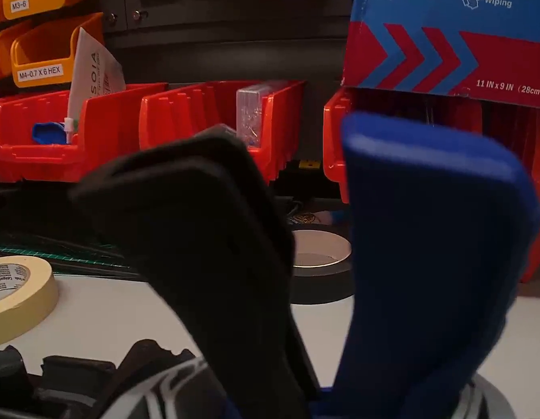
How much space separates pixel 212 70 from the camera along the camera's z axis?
471 millimetres

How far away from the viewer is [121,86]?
17.85 inches

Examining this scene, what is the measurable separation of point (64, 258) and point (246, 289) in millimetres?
383

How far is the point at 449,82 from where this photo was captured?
8.64 inches

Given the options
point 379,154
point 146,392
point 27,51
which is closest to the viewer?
point 379,154

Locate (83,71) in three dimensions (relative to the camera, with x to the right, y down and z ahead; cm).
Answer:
(-16.8, -12.6, 35.6)

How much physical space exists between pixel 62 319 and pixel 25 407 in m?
0.17

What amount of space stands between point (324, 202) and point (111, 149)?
0.28 m

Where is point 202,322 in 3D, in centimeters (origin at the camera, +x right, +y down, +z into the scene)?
(-1.2, 2.0, 6.8)

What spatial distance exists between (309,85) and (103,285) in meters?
0.30

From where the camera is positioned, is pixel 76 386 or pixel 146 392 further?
pixel 76 386

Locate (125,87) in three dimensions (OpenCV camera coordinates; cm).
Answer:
(-16.7, -14.2, 45.8)

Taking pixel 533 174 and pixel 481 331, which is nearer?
pixel 481 331

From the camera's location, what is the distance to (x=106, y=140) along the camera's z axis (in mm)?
346

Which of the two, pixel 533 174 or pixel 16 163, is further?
pixel 16 163

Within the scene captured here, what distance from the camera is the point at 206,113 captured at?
1.263ft

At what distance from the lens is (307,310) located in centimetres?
29.2

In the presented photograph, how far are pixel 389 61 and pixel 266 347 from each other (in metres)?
0.20

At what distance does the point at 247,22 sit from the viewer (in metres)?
0.43

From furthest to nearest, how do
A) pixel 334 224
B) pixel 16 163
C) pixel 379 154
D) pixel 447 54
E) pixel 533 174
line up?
pixel 334 224
pixel 16 163
pixel 533 174
pixel 447 54
pixel 379 154

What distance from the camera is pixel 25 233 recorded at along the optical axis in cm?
46.2

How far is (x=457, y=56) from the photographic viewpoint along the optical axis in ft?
0.70

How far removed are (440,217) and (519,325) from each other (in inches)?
10.67
